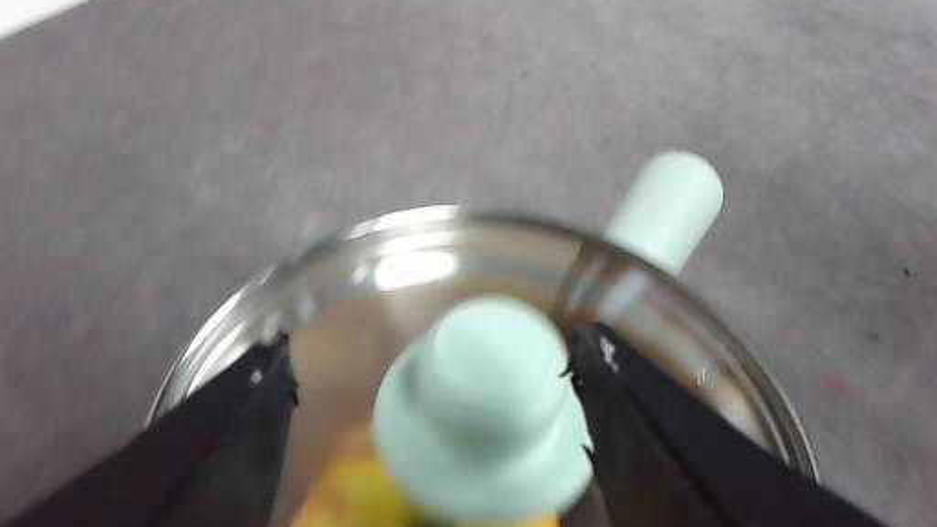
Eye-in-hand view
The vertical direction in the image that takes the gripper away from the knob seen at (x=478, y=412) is up.
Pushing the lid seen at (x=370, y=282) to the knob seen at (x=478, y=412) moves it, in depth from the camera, closer
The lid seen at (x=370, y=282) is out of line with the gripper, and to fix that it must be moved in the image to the right.
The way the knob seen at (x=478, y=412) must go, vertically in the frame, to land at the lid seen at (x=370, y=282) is up.
